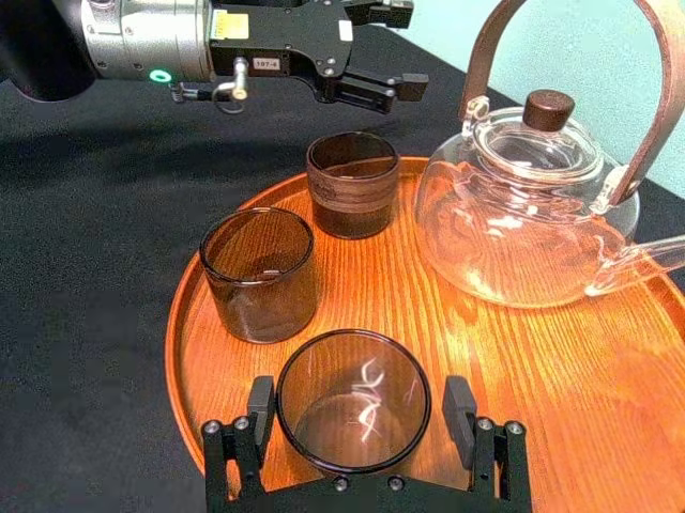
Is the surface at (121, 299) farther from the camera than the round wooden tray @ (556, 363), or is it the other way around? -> Comparing how far the surface at (121, 299) and the round wooden tray @ (556, 363) are from the camera, the farther is the surface at (121, 299).
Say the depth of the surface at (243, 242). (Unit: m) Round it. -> The distance from the camera to the surface at (243, 242) is 0.28 m.
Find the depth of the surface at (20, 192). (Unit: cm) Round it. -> The estimated depth of the surface at (20, 192) from the camera is 39 cm.
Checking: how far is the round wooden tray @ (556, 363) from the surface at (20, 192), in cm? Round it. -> As the crow flies, the round wooden tray @ (556, 363) to the surface at (20, 192) is 47 cm.
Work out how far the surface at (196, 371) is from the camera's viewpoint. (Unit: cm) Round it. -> The distance between the lens and the surface at (196, 371) is 25 cm.
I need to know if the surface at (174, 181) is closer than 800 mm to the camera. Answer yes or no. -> Yes
